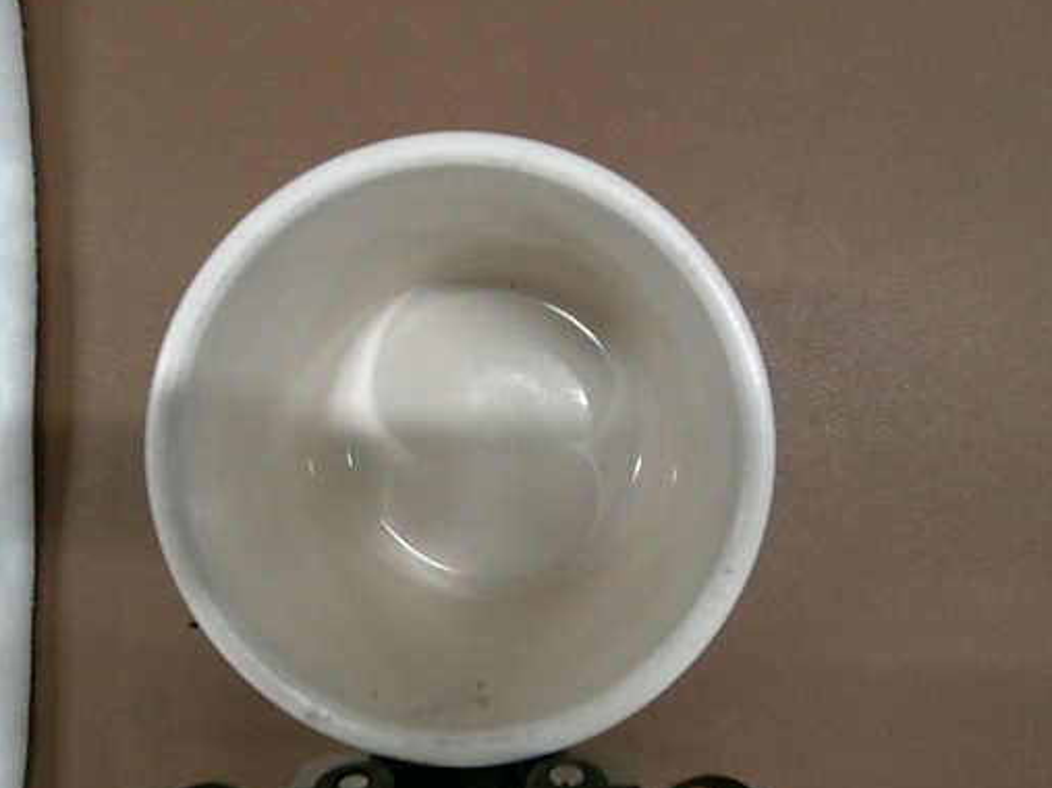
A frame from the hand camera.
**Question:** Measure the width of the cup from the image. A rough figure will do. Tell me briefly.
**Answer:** About 9 centimetres.

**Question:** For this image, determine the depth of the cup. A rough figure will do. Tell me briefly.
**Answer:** Maybe 19 centimetres.

